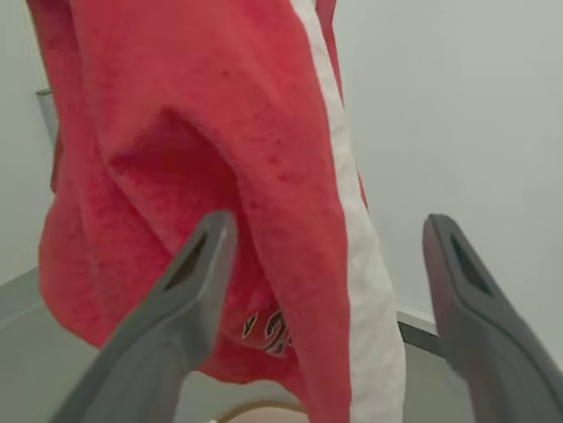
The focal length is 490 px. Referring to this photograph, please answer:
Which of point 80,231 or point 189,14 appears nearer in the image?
point 189,14

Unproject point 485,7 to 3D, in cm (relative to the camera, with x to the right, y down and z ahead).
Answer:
(22.0, -22.1, 49.1)

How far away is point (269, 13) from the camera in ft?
0.479

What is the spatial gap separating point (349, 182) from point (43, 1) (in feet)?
0.351

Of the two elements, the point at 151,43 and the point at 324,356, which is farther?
the point at 324,356

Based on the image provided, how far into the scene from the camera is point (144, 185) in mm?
144

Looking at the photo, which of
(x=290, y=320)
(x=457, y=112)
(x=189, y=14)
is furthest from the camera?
(x=457, y=112)

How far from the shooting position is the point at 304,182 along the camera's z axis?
0.142 metres

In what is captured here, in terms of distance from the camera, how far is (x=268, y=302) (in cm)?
16.4

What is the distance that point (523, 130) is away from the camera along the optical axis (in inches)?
20.52

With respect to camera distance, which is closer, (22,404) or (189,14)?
(189,14)

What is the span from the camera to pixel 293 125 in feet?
0.460

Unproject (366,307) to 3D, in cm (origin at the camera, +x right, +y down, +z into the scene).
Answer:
(2.8, 3.2, 16.0)

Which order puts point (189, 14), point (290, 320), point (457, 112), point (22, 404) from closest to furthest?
point (189, 14) → point (290, 320) → point (457, 112) → point (22, 404)

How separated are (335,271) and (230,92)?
0.062m

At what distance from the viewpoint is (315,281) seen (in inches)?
5.82

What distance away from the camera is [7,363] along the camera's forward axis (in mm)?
826

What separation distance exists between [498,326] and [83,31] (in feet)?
0.427

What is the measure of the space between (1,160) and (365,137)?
58.1cm

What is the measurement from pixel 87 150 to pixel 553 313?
0.627m

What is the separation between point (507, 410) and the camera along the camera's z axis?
6.5 centimetres

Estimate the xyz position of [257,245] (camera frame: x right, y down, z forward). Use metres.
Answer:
(-0.007, 0.010, 0.147)

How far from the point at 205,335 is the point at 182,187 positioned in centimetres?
6.6
